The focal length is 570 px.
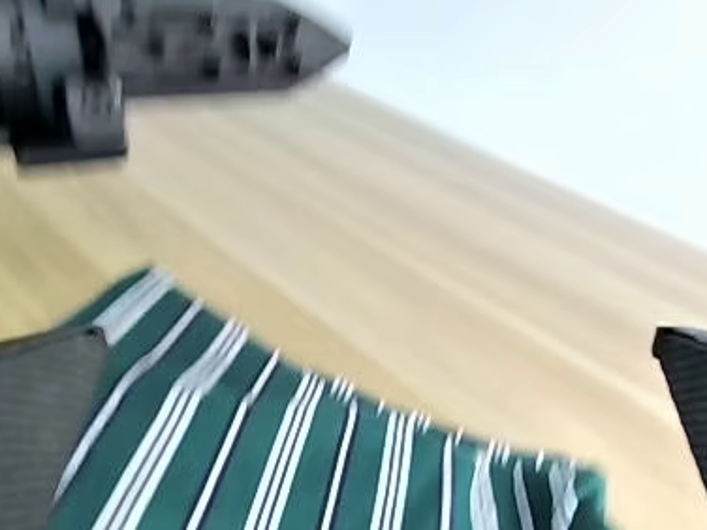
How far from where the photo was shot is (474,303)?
1.267ft

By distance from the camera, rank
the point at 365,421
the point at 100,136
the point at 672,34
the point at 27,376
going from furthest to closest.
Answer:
the point at 672,34 → the point at 365,421 → the point at 100,136 → the point at 27,376

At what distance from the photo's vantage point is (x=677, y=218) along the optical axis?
58.9cm

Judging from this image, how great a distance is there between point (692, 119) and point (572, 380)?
354 millimetres

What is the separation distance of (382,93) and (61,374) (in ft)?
2.172

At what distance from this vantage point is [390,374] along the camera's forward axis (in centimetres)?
28.9

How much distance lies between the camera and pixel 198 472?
199mm

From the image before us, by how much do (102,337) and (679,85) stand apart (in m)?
0.605

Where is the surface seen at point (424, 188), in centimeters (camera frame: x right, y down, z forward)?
(6.9, -7.4, 56.7)

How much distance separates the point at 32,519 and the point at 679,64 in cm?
62.6

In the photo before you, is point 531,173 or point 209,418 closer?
point 209,418

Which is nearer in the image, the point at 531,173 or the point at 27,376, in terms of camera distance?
the point at 27,376

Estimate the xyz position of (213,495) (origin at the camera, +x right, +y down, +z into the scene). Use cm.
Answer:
(-4.9, 8.0, 19.3)

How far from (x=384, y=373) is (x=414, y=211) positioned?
9.74 inches

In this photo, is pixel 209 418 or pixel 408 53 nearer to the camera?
pixel 209 418

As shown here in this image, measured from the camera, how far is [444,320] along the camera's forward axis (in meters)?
0.355

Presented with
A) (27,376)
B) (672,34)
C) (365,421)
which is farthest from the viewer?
(672,34)

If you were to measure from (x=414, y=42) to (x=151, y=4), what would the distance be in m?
0.509

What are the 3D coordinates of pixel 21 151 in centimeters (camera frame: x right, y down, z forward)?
(-11.0, -3.8, 18.7)

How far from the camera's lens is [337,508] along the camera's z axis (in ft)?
0.667

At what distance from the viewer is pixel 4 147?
190 mm

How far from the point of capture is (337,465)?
0.221m

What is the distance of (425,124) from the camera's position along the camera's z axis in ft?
2.266
